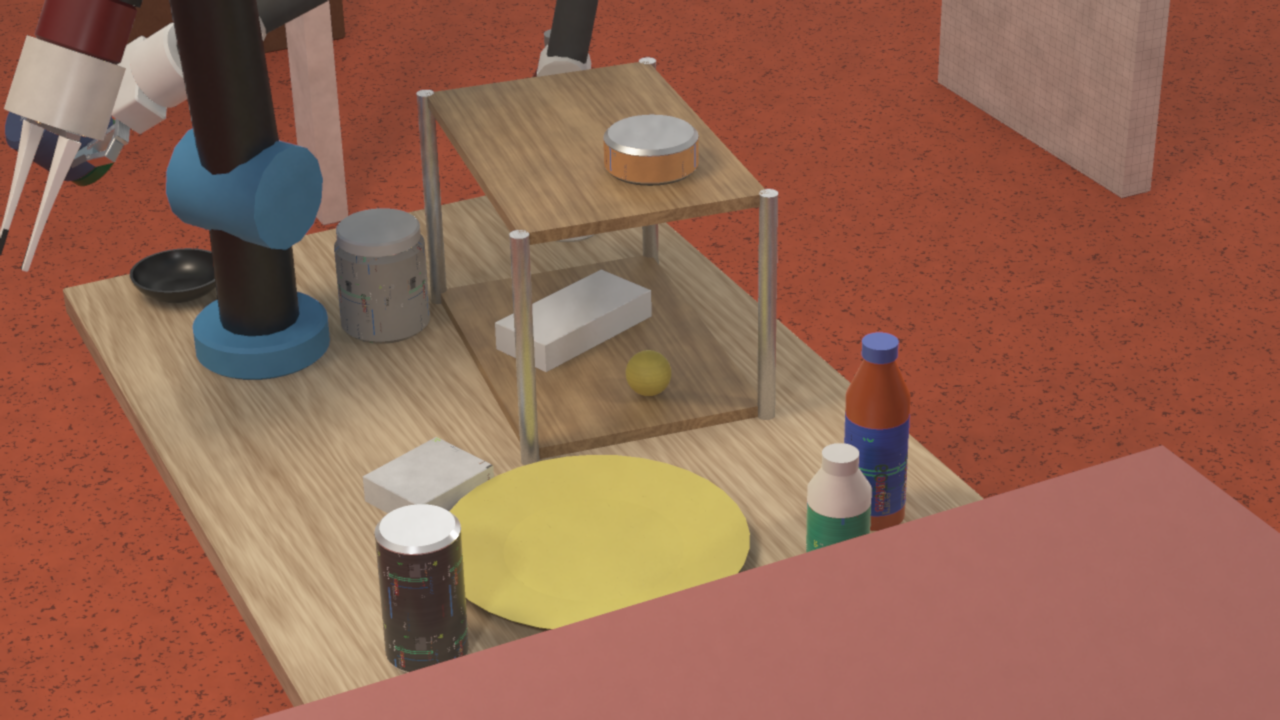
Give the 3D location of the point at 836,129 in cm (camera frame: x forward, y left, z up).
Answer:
(422.0, -36.4, 42.7)

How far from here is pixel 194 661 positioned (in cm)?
284.0

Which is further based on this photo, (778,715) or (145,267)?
(145,267)

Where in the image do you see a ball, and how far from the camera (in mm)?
(648,373), 2100 mm

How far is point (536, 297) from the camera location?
7.550 ft

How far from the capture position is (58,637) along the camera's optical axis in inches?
113.72

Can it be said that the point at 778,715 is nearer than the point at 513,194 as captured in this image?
Yes

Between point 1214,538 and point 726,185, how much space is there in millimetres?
998

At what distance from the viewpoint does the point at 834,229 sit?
12.661 ft

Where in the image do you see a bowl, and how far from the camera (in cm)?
[175, 275], 237.1 cm

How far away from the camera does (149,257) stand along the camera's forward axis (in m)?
2.363

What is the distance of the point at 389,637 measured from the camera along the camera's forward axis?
1.774 m

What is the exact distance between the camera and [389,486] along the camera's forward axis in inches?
77.59

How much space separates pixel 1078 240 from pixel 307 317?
6.269ft

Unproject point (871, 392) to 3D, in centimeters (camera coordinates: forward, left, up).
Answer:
(188.7, -19.2, -2.7)

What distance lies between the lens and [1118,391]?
3375 millimetres

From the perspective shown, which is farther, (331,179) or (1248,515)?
(331,179)

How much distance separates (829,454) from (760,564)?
12.5 centimetres

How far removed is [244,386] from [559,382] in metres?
0.304
